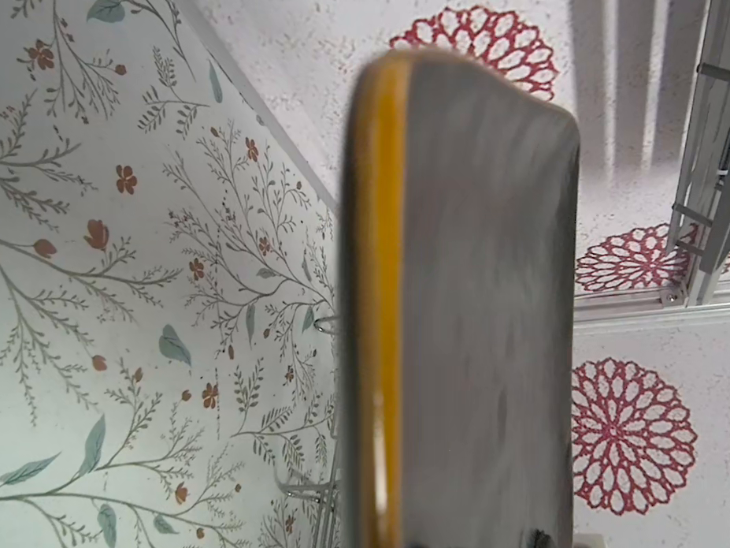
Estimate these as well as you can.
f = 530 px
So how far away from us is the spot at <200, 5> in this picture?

434 mm.

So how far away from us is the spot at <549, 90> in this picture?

493 mm.

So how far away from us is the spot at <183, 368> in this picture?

343 mm.

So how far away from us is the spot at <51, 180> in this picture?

273 mm.

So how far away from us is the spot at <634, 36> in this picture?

439 mm.

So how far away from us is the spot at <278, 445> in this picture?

433 mm.

